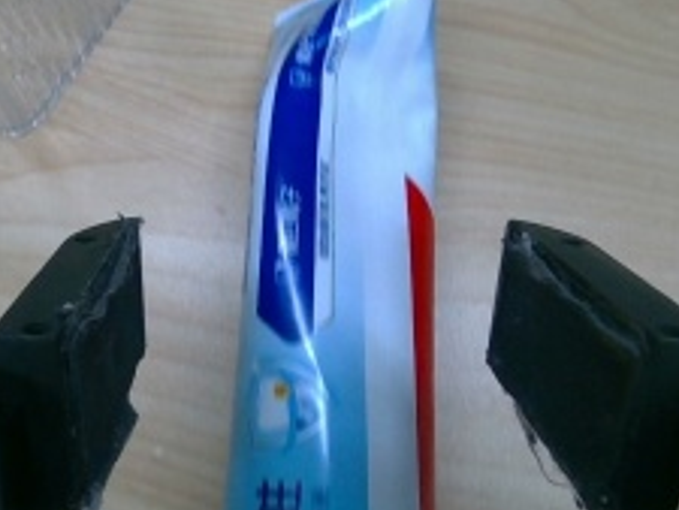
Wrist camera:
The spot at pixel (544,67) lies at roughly 20.0 cm from the camera.
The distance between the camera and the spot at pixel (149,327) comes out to 15.5 cm.
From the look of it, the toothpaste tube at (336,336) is 12.1 cm from the camera.
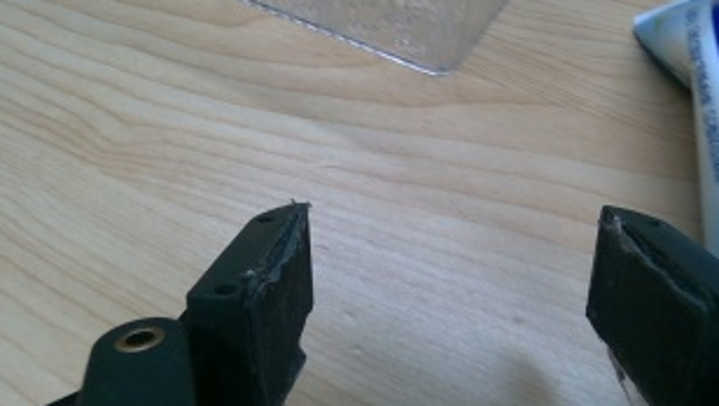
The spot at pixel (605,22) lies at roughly 18.9 cm from the camera.
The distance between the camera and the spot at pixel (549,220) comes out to 14.0 cm.
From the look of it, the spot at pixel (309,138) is 16.1 cm from the camera.
